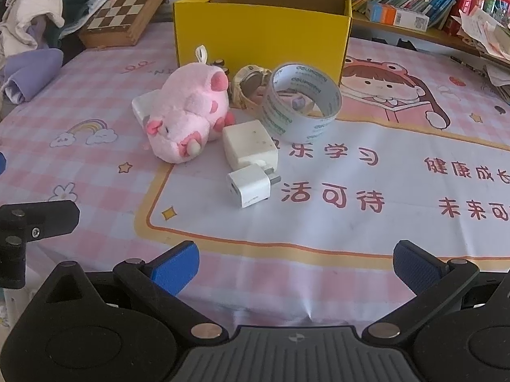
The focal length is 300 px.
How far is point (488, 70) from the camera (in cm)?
49.9
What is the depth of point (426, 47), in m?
0.637
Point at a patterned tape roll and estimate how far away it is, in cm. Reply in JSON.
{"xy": [249, 87], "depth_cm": 36.6}
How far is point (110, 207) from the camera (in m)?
0.243
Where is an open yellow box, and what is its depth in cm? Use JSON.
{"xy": [264, 23], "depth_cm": 34.6}
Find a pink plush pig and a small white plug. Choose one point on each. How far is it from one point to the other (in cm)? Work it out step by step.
Pink plush pig: at (187, 113), depth ≈ 26.7 cm
Small white plug: at (249, 190), depth ≈ 24.8 cm
Gap across the image ≈ 9.4 cm
Depth gap = 26.7 - 24.8 = 1.9 cm
Distance = √(gap across the image² + depth gap²) = √(9.4² + 1.9²) = 9.6 cm
